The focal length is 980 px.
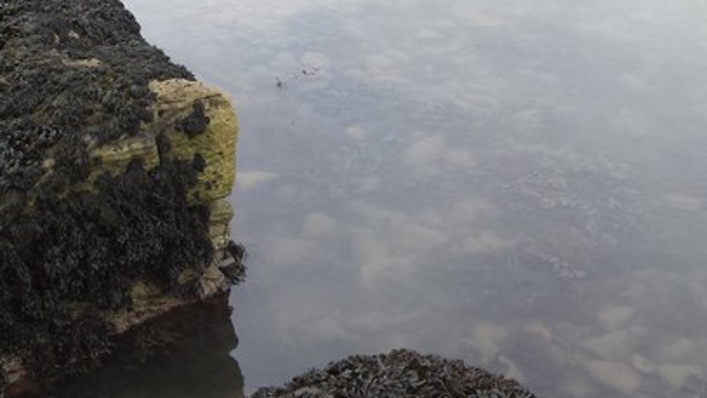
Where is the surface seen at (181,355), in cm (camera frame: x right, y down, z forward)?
(-105, 96, 632)

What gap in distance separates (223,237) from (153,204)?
606mm

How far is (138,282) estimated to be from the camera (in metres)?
6.58

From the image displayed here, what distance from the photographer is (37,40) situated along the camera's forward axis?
24.8 feet

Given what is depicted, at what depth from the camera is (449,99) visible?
885cm

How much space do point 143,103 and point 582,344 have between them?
3.25 meters

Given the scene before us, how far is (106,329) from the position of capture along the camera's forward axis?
20.9 ft

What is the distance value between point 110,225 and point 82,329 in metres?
0.65

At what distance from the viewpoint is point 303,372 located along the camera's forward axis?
607 cm

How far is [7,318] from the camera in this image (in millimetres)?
6073

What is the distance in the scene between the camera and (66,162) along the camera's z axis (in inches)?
248

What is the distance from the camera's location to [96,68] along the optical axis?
6975mm

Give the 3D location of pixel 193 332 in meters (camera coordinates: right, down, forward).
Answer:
(-1.00, 0.85, 6.49)

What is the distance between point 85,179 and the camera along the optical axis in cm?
634

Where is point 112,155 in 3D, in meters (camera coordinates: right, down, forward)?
(-1.50, -0.28, 6.39)
